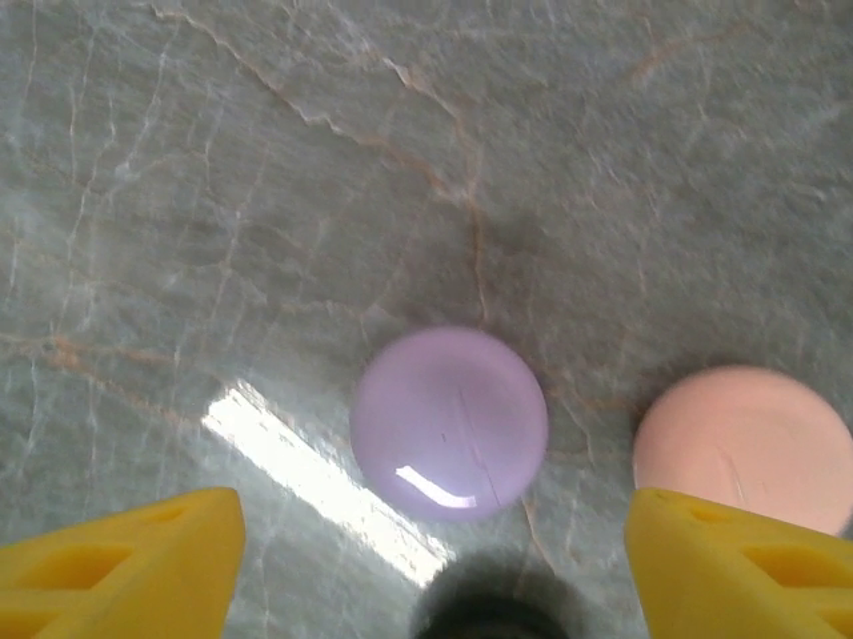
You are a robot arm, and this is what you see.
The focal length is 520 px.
To bring the pink case at [741, 447] into line with the stationary gripper, toward which side of the picture should it be moved?
A. left
B. right
A.
Relative to the closed lilac round charging case at [449, 424], tell me if the pink case at [741, 447] is right or left in the image.
A. right
B. left
A.
Does forward motion of 18 mm put the gripper's fingertips on the near side of the point level with the closed lilac round charging case at [449, 424]?
A. Yes
B. No
A.
